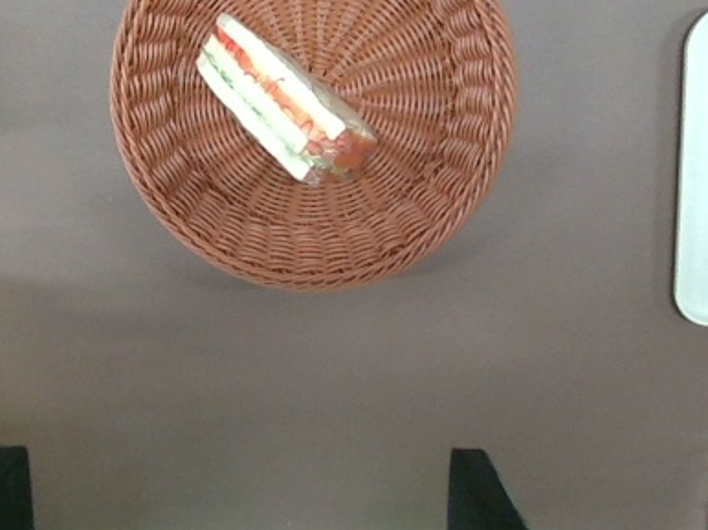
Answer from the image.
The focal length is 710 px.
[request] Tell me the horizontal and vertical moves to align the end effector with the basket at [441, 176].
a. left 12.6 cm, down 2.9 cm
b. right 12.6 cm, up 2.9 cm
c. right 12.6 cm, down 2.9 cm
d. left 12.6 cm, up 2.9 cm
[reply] b. right 12.6 cm, up 2.9 cm
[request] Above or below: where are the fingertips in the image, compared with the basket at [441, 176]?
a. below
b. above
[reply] a. below
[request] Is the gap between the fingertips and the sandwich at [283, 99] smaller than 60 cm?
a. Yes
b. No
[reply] a. Yes
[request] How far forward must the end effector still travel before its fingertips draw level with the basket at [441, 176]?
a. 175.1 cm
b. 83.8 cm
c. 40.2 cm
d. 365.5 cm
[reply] c. 40.2 cm
